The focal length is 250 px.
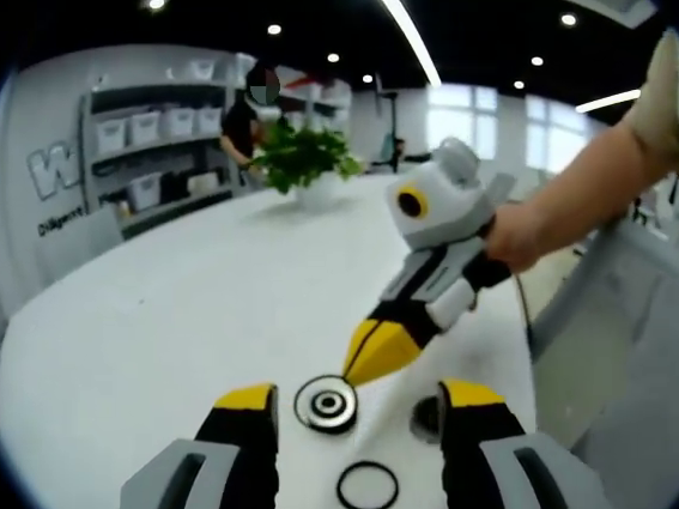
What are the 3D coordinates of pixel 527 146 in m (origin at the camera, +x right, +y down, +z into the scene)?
(3.522, -2.127, 3.558)

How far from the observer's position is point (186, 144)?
6.578 ft

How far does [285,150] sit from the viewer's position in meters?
0.73

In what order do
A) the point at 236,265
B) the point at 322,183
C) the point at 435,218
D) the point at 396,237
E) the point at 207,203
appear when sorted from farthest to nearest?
the point at 207,203 > the point at 322,183 > the point at 396,237 > the point at 236,265 > the point at 435,218

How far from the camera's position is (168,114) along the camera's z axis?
1.46 meters

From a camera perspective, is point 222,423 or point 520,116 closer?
point 222,423

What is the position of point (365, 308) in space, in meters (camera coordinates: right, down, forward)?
(0.035, 0.072, 0.335)

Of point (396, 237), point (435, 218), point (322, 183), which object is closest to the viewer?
point (435, 218)

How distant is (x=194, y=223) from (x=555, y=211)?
100.2 cm

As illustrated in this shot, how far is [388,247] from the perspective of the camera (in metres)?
0.52

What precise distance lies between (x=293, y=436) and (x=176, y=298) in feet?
1.06

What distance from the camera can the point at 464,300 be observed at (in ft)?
0.49

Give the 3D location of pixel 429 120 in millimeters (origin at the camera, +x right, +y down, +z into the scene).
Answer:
(1706, -2646, 4264)

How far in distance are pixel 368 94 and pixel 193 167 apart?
3796 mm

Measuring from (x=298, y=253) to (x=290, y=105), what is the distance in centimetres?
340.1

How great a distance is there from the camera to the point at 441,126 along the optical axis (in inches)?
165.32

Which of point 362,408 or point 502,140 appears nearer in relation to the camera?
point 362,408

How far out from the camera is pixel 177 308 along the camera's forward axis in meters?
0.34

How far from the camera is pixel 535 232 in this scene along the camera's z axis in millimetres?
178

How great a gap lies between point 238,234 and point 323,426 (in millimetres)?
602

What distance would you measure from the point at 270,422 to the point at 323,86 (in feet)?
14.83

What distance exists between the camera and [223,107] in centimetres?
215.7

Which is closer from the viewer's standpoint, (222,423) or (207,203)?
(222,423)
